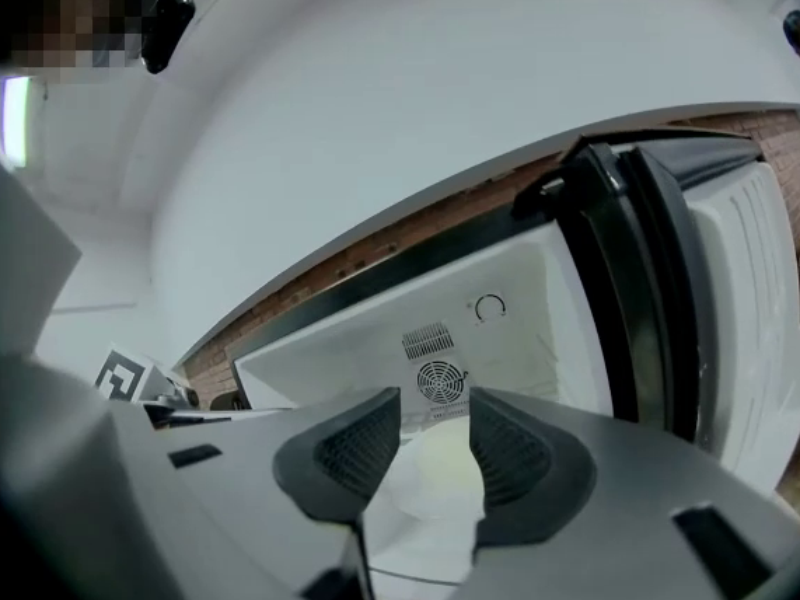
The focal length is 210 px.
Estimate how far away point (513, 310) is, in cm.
30.3
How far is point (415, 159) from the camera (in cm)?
42.9
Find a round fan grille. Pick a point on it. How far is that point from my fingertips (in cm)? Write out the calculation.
Where the fingertips would meet: pixel (412, 387), depth ≈ 10.7 cm
Round fan grille: pixel (442, 382), depth ≈ 33.9 cm
Ahead = object depth - fingertip depth = 33.9 - 10.7 = 23.2 cm
Right of the fingertips ≈ 3.4 cm
Down from the fingertips ≈ 10.5 cm
Straight-line distance = sqrt(ahead^2 + right^2 + down^2) = sqrt(23.2^2 + 3.4^2 + 10.5^2) = 25.7 cm
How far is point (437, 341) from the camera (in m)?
0.345
